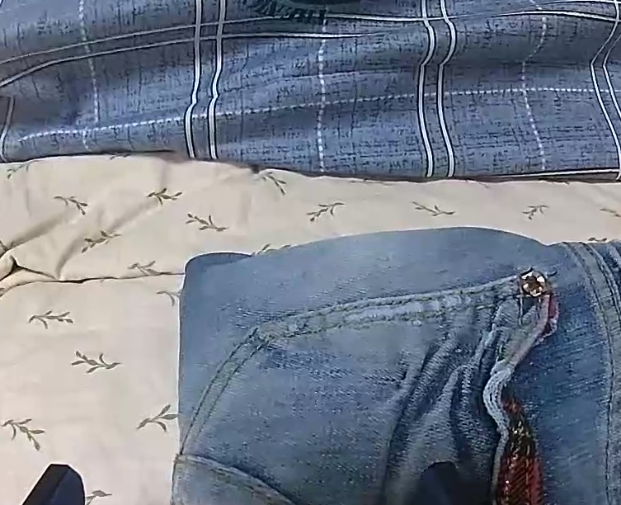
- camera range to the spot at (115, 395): 20.0 cm
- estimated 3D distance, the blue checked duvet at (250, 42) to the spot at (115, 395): 23.7 cm
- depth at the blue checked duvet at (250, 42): 31.5 cm
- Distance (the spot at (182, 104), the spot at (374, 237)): 19.5 cm
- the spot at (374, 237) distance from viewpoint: 18.3 cm
